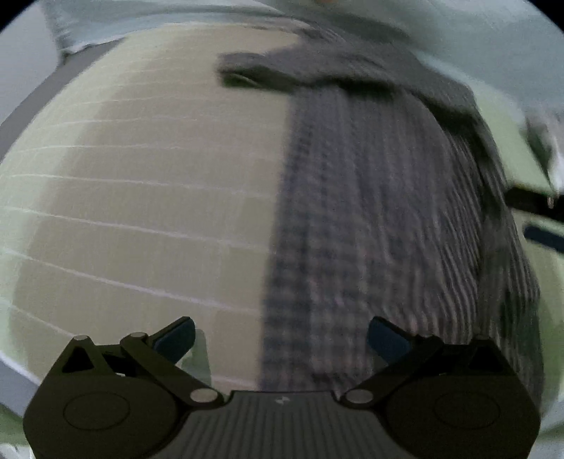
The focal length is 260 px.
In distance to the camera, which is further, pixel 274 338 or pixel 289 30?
pixel 289 30

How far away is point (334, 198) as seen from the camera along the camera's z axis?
0.674 ft

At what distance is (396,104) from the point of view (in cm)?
26.3

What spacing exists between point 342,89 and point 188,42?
1.072 feet

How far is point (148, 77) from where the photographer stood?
11.44 inches

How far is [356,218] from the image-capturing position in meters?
0.200

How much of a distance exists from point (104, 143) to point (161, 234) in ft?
0.500

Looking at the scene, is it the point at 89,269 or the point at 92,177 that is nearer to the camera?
the point at 89,269

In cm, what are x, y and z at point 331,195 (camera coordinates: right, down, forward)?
(4.1, -4.3, 20.7)

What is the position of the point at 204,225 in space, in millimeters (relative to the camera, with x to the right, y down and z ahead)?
(-58, -18, 194)

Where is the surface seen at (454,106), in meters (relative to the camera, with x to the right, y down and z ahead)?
(0.244, -0.198, 0.266)

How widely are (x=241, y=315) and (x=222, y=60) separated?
372 mm

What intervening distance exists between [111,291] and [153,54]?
1.404 ft

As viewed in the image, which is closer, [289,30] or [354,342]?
[354,342]

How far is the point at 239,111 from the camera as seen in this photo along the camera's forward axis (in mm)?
261

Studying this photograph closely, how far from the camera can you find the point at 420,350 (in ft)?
0.253

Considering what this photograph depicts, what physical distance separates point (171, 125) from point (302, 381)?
0.269 meters

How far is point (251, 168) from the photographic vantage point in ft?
0.733

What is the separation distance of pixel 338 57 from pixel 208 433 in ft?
1.377

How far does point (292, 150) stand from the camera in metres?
0.235

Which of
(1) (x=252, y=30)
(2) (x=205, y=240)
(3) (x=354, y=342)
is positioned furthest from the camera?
(1) (x=252, y=30)

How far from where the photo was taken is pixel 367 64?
0.288m

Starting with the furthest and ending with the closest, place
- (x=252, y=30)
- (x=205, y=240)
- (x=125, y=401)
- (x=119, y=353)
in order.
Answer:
(x=252, y=30)
(x=205, y=240)
(x=119, y=353)
(x=125, y=401)
